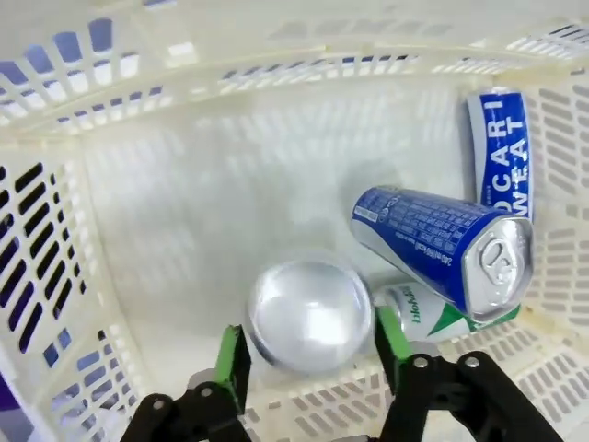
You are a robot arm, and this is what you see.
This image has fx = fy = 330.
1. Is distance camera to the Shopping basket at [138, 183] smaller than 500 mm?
Yes
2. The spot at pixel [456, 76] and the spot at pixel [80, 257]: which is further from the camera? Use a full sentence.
When the spot at pixel [456, 76] and the spot at pixel [80, 257] are compared by camera distance, the farther is the spot at pixel [456, 76].
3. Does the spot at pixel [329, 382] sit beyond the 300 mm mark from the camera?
No
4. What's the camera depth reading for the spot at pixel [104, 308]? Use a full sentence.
Relative to the camera, the spot at pixel [104, 308] sits at a depth of 208 mm.
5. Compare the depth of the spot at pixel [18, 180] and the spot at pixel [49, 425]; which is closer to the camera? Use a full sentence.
Between the spot at pixel [18, 180] and the spot at pixel [49, 425], the one that comes first in depth is the spot at pixel [49, 425].
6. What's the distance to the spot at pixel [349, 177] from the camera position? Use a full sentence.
By my estimate, the spot at pixel [349, 177] is 243 mm from the camera.
